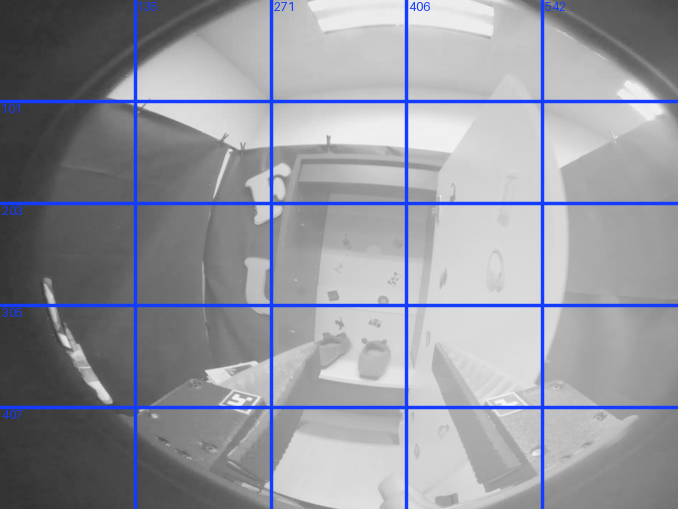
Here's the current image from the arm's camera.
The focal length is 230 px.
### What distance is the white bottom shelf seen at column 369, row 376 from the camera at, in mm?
The camera is 530 mm from the white bottom shelf seen at column 369, row 376.

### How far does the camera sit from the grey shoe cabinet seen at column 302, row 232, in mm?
643 mm.

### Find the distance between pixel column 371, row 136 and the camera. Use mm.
The depth is 1299 mm.

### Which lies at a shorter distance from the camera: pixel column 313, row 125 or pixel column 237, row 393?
pixel column 237, row 393

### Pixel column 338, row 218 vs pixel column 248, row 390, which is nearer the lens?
The closer one is pixel column 248, row 390.

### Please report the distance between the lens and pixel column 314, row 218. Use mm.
Its depth is about 725 mm.

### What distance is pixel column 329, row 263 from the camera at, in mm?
About 806 mm from the camera.

